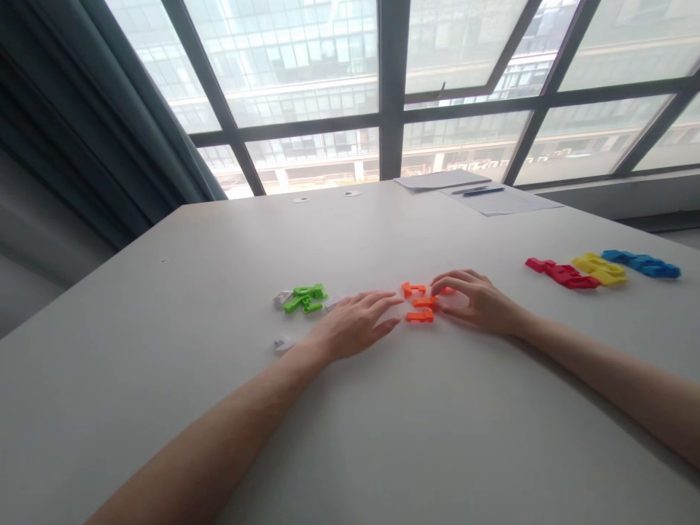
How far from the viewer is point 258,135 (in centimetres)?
111.8

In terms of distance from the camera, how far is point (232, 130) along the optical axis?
3.516 feet

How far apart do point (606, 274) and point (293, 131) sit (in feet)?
4.549

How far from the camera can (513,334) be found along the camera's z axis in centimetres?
28.3

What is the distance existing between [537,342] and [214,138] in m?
1.494

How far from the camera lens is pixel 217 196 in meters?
1.154

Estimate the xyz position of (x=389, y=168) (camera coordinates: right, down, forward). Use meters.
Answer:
(0.221, -0.705, 1.300)

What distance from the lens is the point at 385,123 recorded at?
44.84 inches

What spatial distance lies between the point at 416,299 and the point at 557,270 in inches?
9.85

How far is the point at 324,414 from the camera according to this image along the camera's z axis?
0.253 metres

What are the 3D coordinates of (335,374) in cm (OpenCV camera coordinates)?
(-1.8, 17.8, 27.3)

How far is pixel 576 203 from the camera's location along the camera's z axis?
5.166 ft

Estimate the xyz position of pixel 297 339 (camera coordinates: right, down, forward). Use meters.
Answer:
(-0.072, 0.140, 0.308)

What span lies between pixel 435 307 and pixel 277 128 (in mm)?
1342

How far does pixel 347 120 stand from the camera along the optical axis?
3.732 ft

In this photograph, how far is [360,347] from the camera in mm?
284
